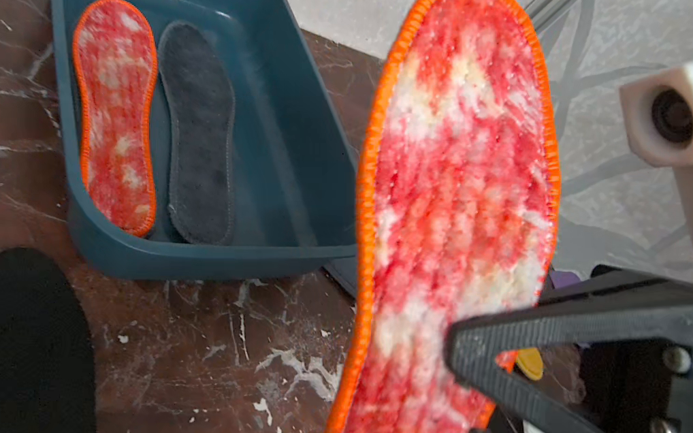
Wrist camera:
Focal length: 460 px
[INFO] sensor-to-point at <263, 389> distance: 32.7 centimetres.
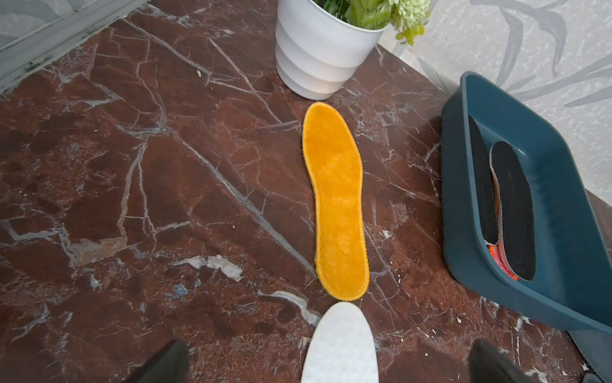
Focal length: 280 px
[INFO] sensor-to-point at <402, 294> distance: 29.0 centimetres.
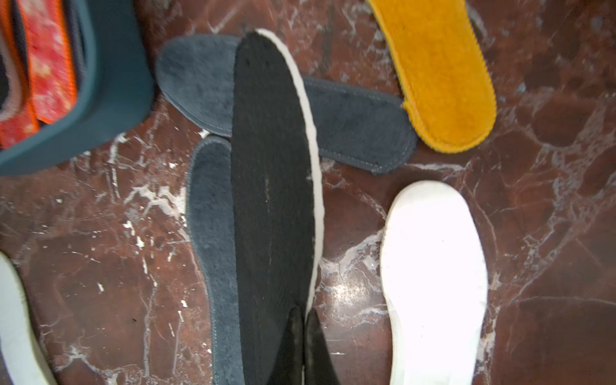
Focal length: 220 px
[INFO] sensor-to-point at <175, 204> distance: 23.3 centimetres.
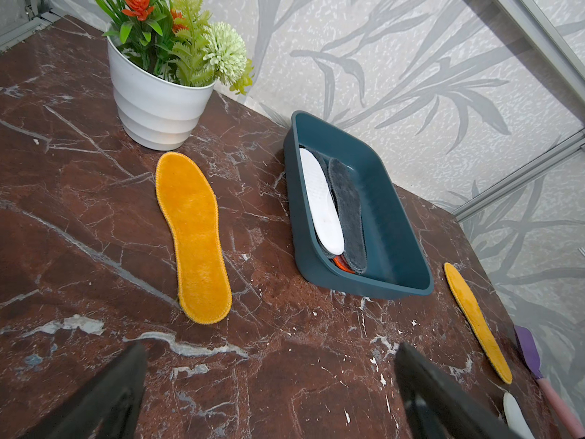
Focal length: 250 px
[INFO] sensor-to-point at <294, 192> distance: 40.2 centimetres.
